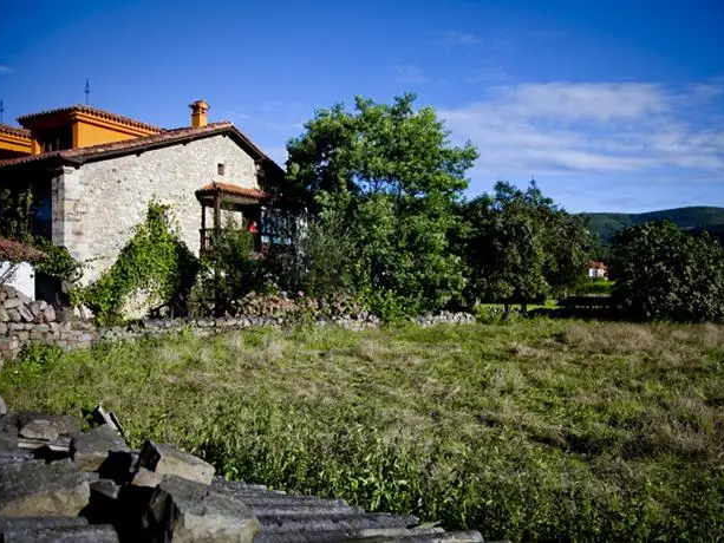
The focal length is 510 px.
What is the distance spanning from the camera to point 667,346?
14.0m

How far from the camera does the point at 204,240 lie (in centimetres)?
2030

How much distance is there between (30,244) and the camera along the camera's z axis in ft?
50.6

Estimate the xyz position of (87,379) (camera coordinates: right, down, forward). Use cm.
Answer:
(-516, 204, 977)

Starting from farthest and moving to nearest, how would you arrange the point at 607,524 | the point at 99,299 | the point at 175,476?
the point at 99,299
the point at 607,524
the point at 175,476

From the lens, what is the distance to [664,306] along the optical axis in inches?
812

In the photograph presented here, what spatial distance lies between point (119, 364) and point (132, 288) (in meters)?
7.31

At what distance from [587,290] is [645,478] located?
144 ft

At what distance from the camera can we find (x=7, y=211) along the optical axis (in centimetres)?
1809

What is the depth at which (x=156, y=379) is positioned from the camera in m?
10.3

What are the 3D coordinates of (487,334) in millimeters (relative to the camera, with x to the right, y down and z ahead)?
(4358, 2191, 17542)

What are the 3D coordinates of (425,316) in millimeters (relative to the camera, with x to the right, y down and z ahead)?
(2598, 1839, 20553)

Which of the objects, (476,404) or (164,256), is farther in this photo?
(164,256)

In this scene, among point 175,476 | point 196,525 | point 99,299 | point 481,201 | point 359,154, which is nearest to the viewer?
point 196,525

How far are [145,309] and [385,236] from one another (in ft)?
30.2

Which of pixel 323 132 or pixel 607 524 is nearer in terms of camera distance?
pixel 607 524

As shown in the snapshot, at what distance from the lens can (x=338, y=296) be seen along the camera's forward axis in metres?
18.8

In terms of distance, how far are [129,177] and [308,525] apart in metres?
17.9

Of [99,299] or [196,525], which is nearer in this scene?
[196,525]

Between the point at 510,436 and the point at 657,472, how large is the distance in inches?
77.7

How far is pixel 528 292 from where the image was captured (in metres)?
23.8

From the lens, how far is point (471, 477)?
498 cm

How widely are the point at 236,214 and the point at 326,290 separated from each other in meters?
6.06
